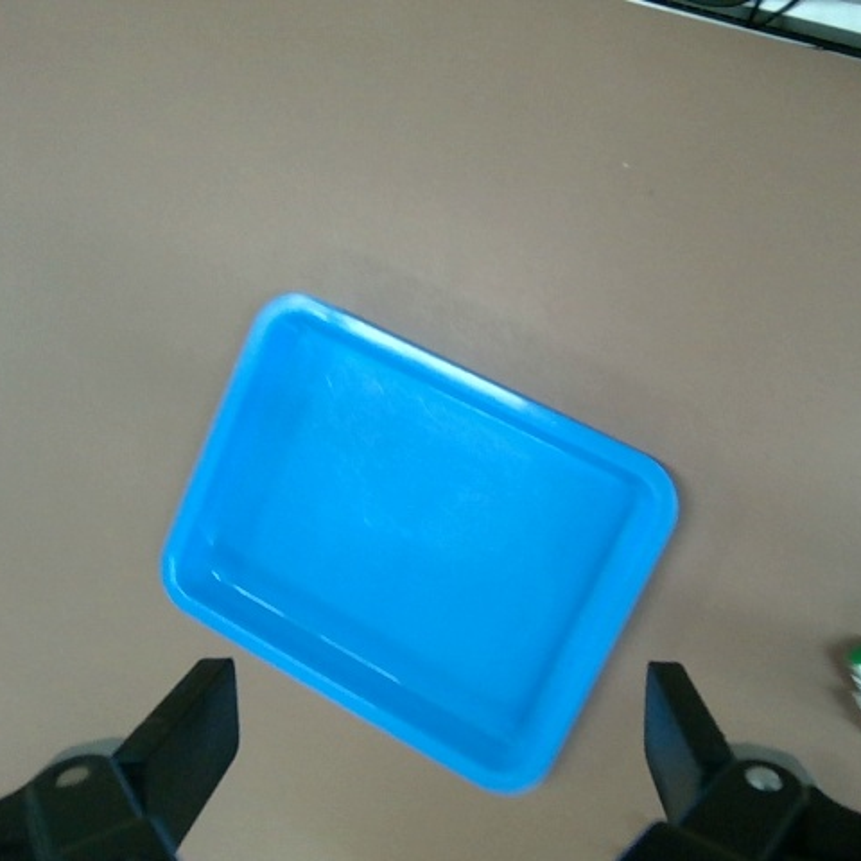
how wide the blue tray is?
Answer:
0.33 metres
